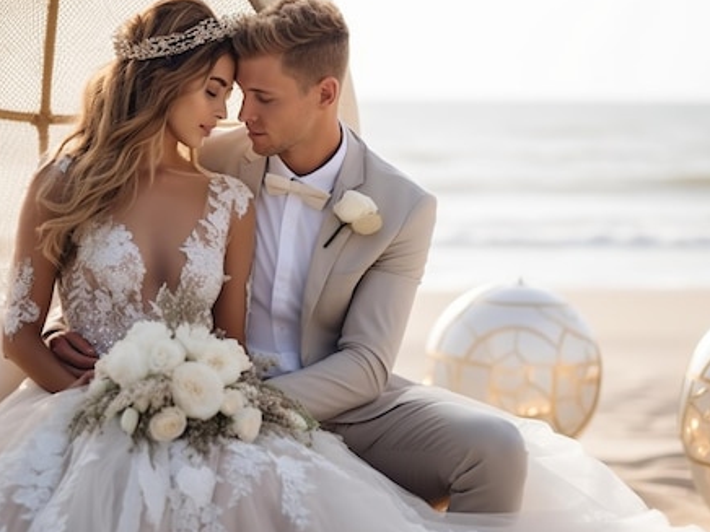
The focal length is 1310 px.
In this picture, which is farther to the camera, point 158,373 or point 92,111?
point 92,111

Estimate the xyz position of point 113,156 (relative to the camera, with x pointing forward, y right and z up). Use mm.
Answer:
(3186, -587, 265)

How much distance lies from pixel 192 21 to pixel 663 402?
3605 mm

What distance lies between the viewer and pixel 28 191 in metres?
3.18

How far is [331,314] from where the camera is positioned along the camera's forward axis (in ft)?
11.0

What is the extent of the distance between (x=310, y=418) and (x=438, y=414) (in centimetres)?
43

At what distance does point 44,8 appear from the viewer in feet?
14.0

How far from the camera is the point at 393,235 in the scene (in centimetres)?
333

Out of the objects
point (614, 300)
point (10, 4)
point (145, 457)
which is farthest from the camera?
point (614, 300)

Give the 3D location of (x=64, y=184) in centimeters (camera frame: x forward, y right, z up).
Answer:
(317, -70, 20)

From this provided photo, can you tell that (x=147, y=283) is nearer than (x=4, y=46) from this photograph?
Yes

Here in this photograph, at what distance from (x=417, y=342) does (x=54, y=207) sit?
15.3 ft

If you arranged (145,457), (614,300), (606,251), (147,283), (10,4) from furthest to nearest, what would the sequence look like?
(606,251) > (614,300) > (10,4) > (147,283) > (145,457)

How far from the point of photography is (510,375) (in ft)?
14.0

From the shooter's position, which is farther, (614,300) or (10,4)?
(614,300)

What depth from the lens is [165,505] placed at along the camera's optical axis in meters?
2.48

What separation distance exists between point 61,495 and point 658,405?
4025mm

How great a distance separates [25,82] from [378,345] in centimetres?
169

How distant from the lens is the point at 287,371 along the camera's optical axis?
3315 mm

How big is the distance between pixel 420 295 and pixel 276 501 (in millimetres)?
6665

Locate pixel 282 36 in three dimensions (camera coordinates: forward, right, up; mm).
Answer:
(3304, -182, 578)

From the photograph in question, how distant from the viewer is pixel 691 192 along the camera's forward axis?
58.3 feet

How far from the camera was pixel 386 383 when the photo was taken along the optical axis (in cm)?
341
